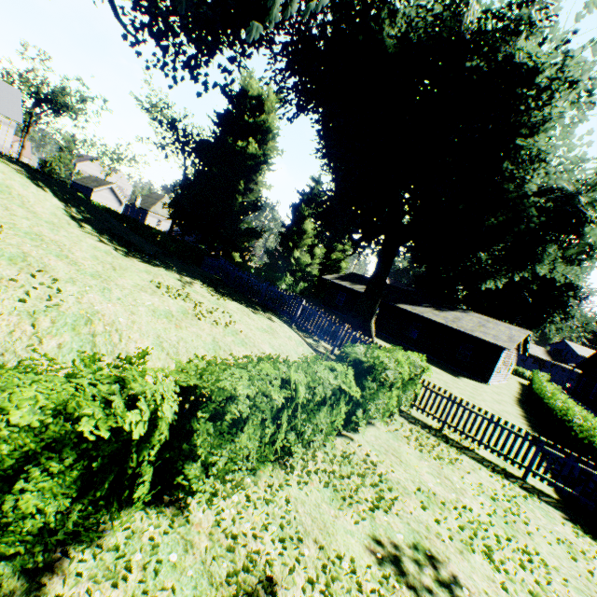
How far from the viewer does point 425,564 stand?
462 centimetres

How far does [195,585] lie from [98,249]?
9.23 metres

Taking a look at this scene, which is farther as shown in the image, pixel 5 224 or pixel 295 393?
pixel 5 224

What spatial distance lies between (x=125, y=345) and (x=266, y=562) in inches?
173

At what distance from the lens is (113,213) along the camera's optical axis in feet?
133

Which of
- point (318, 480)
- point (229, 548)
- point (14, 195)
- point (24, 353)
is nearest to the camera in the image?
point (229, 548)

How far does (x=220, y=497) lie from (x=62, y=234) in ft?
29.1

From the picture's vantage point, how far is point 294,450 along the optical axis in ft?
18.4

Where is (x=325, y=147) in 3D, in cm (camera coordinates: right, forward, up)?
(242, 2712, 1369)

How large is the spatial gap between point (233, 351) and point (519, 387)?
37.6 m

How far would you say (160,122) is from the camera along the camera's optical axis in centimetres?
3809

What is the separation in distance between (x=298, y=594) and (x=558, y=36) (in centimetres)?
2858

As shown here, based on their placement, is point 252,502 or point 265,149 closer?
point 252,502

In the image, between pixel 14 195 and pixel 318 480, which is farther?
pixel 14 195

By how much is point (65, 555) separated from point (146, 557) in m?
0.78

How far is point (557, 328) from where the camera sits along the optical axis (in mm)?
44500

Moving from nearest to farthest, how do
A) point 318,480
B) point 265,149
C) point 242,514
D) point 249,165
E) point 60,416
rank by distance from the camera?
point 60,416
point 242,514
point 318,480
point 249,165
point 265,149

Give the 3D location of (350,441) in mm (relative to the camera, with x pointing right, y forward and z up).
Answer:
(1289, 7434, -3566)

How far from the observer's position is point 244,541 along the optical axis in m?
3.88

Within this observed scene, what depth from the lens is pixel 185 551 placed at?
11.4 ft

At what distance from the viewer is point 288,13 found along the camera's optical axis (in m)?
6.95

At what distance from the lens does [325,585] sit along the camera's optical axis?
372 cm

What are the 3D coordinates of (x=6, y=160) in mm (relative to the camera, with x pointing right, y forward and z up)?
(-11902, 12148, 5600)
